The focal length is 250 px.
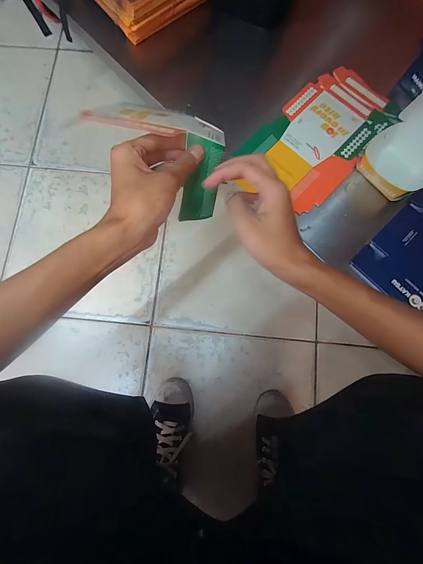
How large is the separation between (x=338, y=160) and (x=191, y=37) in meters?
0.457

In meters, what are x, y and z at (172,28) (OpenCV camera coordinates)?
(-0.088, -0.577, 0.573)

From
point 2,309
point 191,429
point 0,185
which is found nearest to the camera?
point 2,309

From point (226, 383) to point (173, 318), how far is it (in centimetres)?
19.8

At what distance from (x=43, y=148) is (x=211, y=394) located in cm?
79.4

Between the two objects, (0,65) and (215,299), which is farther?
(0,65)

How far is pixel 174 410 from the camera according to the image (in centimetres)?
53.6

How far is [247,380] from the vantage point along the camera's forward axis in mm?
591

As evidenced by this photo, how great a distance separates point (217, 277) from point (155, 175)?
1.268 ft

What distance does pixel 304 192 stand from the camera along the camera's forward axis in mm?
485

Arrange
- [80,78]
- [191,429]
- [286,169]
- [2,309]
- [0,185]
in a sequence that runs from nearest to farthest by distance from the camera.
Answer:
[2,309] < [286,169] < [191,429] < [0,185] < [80,78]

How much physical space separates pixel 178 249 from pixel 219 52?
48.8 cm

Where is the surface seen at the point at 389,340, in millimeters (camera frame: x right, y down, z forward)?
(179, 58, 253)

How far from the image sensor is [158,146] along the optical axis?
27.3cm

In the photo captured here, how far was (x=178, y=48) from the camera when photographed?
59.6 centimetres

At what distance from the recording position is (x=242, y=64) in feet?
2.087

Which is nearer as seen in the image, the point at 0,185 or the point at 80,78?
the point at 0,185

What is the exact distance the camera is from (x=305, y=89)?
1.762 feet

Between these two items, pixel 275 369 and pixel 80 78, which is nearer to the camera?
pixel 275 369

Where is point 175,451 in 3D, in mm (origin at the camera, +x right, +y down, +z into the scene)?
(-72, 337, 502)

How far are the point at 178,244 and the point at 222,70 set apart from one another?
451mm

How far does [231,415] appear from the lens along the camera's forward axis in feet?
1.889

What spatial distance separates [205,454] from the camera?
75.6 cm
